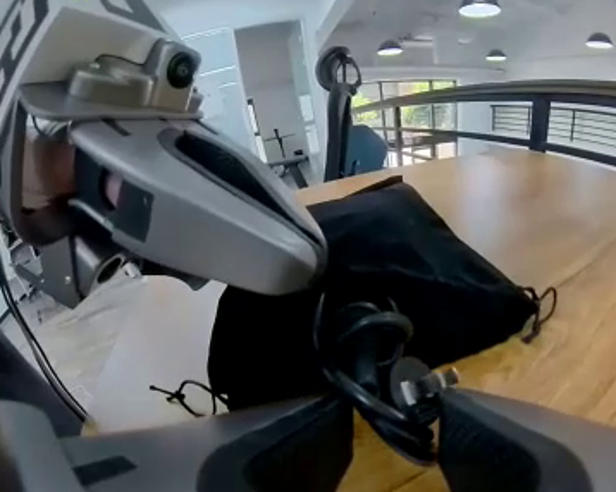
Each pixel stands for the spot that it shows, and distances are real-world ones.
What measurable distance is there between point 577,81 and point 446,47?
5.61 m

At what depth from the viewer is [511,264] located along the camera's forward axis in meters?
0.20

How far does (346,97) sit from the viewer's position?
0.85 m

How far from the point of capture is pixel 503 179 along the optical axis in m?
0.40

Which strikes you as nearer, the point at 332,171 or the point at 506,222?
the point at 506,222

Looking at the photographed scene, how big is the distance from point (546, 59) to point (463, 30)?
6.206 ft

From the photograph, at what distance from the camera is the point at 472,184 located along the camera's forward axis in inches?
15.85

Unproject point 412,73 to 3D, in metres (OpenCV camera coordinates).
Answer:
(1.997, -3.852, 4.787)

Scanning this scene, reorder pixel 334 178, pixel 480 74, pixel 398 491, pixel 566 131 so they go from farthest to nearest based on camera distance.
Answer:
pixel 480 74
pixel 566 131
pixel 334 178
pixel 398 491

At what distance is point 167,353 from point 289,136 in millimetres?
5309

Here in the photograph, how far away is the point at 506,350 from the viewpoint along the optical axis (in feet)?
0.41

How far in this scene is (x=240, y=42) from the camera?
3.83 metres

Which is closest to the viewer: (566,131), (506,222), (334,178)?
(506,222)

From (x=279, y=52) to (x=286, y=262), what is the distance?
5227mm

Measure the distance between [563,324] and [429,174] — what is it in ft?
1.48

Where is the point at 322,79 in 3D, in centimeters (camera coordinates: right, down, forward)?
(2.0, -58.9, 86.2)

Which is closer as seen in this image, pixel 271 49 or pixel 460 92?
pixel 460 92

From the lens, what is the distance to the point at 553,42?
9.358ft

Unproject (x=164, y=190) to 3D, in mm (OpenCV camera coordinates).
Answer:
(-46, -17, 83)

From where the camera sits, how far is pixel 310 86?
3309 millimetres

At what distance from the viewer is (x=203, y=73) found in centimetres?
314.3

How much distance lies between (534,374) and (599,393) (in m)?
0.04

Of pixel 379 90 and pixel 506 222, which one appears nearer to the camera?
pixel 506 222
